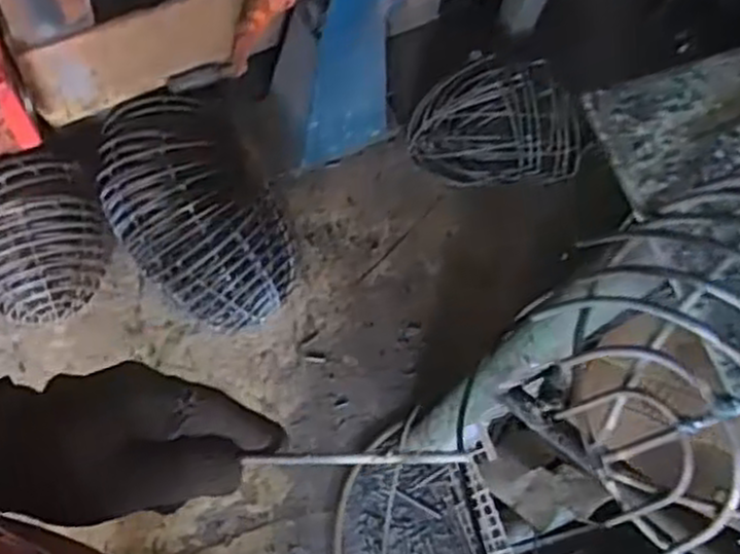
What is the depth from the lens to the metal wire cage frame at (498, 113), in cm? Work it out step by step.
Edges: (405, 131), (590, 131)
Actual span parallel to the image plane ≈ 33.8 cm
Span in the image = 590 - 405 = 185 px
Focal length ≈ 800 px
Depth = focal length * actual span / span in the image = 800 * 33.8 / 185 = 146.2 cm
